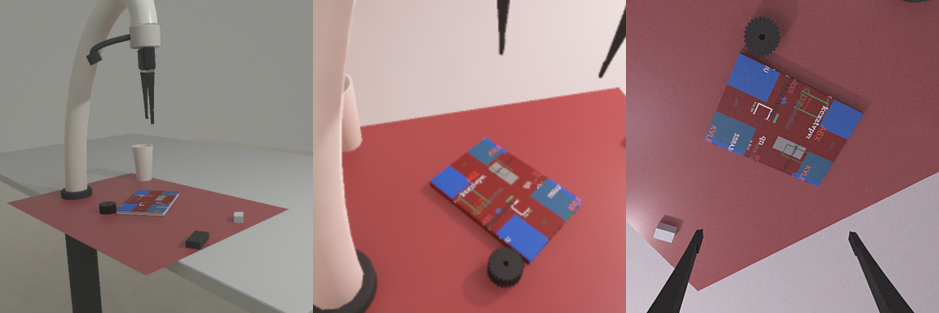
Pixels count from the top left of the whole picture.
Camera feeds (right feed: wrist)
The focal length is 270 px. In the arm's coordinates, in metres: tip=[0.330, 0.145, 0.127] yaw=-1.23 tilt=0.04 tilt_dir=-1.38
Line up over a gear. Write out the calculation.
Gear: pixel (768, 37)
Spot straight below the gripper: (764, 132)
Gap right in the image: about 0.005 m
Gap up in the image: about 0.118 m
Image right, in the arm's axes = (cos(yaw), sin(yaw)) = (cos(-1.23), sin(-1.23)) = (0.334, -0.942)
Image up, in the arm's axes = (-sin(yaw), cos(yaw)) = (0.942, 0.334)
Move = gap right * image right + gap up * image up = 0.005 * (0.334, -0.942) + 0.118 * (0.942, 0.334) = (0.113, 0.035) m
Goal = tip + move = (0.330, 0.145) + (0.113, 0.035) = (0.443, 0.180) m
Length of the move = sqrt(0.113^2 + 0.035^2) = 0.118 m
Lined up already (within 0.02 m)? 0.118 >= 0.02, so no
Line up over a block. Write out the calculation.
Block: pixel (665, 232)
Spot straight below the gripper: (764, 132)
Gap right in the image: about -0.153 m
Gap up in the image: about -0.164 m
Image right, in the arm's axes = (cos(yaw), sin(yaw)) = (cos(-1.23), sin(-1.23)) = (0.334, -0.942)
Image up, in the arm's axes = (-sin(yaw), cos(yaw)) = (0.942, 0.334)
Move = gap right * image right + gap up * image up = -0.153 * (0.334, -0.942) + (-0.164) * (0.942, 0.334) = (-0.206, 0.089) m
Goal = tip + move = (0.330, 0.145) + (-0.206, 0.089) = (0.124, 0.234) m
Length of the move = sqrt((-0.206)^2 + 0.089^2) = 0.224 m
Lined up already (within 0.02 m)? 0.224 >= 0.02, so no
